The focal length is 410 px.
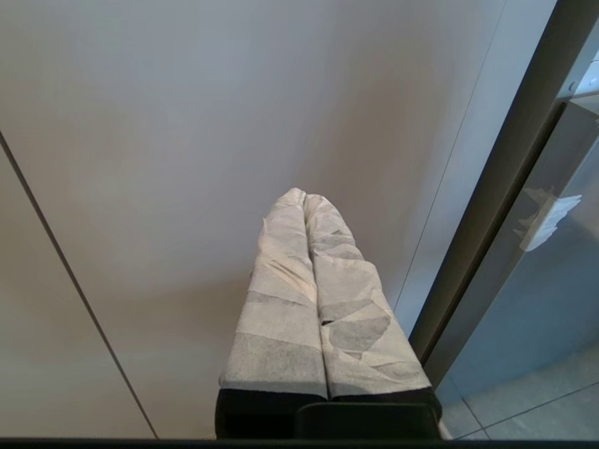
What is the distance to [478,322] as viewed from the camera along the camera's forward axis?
702 mm

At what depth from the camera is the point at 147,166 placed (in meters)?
0.364

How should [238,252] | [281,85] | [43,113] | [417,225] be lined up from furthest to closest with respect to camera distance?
[417,225], [238,252], [281,85], [43,113]

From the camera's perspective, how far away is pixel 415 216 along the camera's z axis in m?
0.578

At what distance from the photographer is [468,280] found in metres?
0.719

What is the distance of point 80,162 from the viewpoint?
0.337 meters

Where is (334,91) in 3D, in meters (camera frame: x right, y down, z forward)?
(0.032, -0.126, 0.391)

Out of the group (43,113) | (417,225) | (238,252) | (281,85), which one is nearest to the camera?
(43,113)

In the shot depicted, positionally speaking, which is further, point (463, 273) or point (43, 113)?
point (463, 273)

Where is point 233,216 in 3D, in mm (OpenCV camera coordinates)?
(-74, -10, 445)

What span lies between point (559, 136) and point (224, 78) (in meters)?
0.404

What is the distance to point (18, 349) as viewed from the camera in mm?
457

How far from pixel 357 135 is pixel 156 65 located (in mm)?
216

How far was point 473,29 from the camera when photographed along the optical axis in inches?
15.97

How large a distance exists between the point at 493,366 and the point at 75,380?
827mm

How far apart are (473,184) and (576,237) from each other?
6.79 inches

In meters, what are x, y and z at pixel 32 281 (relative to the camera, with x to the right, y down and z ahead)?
(-0.278, 0.059, 0.399)

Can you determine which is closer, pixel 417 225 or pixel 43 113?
pixel 43 113

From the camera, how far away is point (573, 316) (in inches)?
34.18

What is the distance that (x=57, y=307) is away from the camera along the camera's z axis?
0.436 metres

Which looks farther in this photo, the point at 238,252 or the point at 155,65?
the point at 238,252

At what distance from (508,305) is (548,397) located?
530 mm

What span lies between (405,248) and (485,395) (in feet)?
2.098
